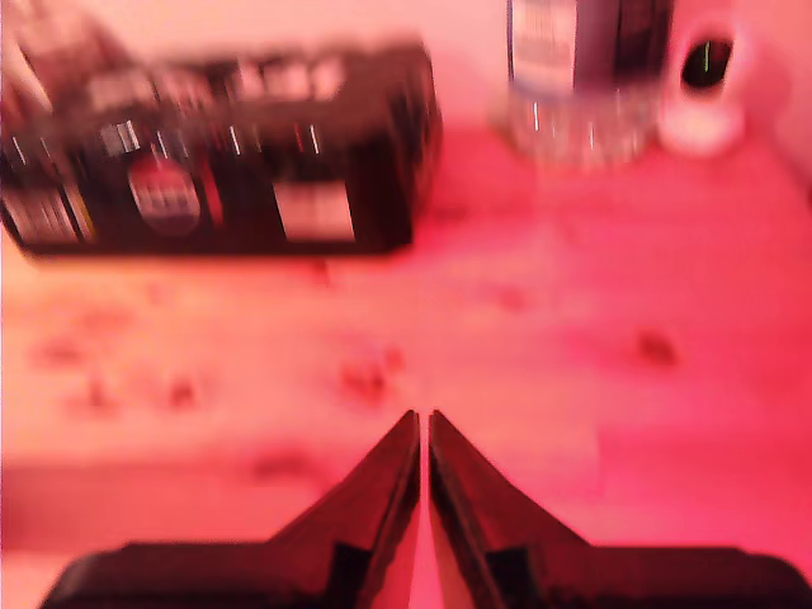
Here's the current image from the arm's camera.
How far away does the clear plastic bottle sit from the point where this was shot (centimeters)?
52.1
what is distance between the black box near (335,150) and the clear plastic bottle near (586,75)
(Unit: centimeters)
24.8
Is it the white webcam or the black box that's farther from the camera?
white webcam
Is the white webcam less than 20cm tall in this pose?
yep
